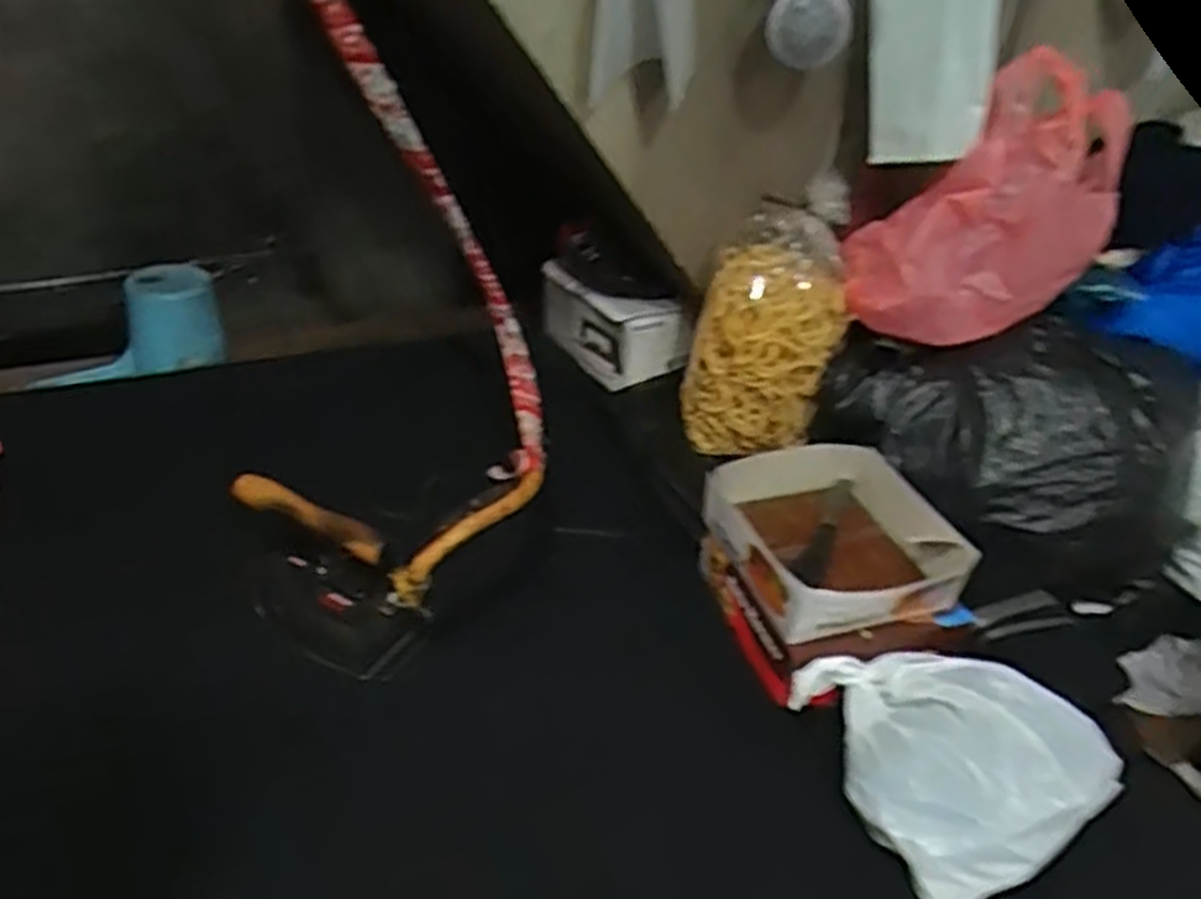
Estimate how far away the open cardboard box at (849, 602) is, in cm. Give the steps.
Opposite edges: (699, 557), (981, 557)
Physical size ≈ 29.0 cm
Size in pixels = 981 - 699 = 282 px
Focal length ≈ 920 px
Distance = focal length · physical size / size in pixels = 920 · 29.0 / 282 = 94.6 cm
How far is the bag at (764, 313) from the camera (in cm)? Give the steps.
Opposite edges: (824, 169), (727, 456)
Physical size ≈ 36.0 cm
Size in pixels = √((824 - 727)² + (456 - 169)²) = 303 px
Distance = focal length · physical size / size in pixels = 920 · 36.0 / 303 = 109.3 cm
